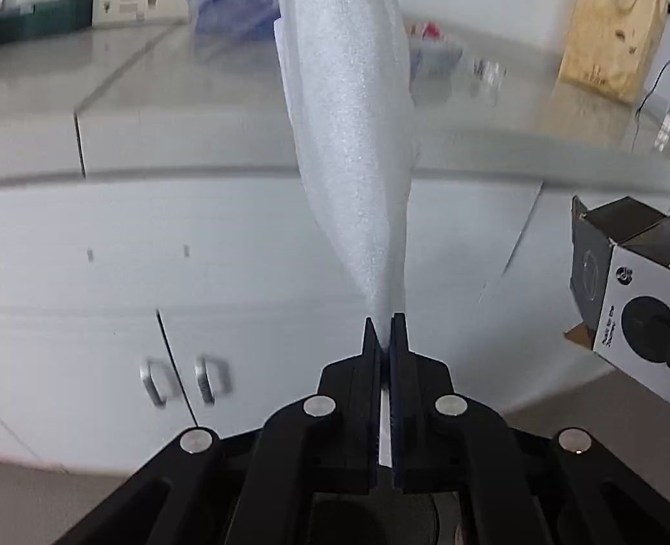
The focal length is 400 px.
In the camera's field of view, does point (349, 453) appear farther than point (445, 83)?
No

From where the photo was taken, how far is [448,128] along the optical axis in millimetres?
321

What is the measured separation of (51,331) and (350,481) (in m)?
0.470

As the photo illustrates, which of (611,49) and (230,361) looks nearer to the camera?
(230,361)

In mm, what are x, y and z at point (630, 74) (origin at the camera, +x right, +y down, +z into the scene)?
(712, -472, 683)

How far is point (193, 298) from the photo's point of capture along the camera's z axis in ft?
1.321

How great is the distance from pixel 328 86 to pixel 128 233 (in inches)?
11.45

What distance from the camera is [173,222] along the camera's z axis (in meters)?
0.328

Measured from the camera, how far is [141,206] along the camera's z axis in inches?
12.11

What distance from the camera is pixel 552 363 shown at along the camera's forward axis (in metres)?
0.825

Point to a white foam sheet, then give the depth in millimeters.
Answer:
(349, 101), 100 millimeters

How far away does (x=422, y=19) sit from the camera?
30.36 inches

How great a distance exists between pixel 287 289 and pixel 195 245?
4.51 inches

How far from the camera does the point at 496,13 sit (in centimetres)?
78.0

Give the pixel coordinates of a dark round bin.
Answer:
(373, 540)

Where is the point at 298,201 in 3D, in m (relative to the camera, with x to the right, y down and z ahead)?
(-0.032, -0.061, 0.340)

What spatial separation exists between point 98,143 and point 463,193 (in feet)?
1.094

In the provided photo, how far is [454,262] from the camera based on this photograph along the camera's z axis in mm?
456

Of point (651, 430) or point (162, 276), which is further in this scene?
point (651, 430)
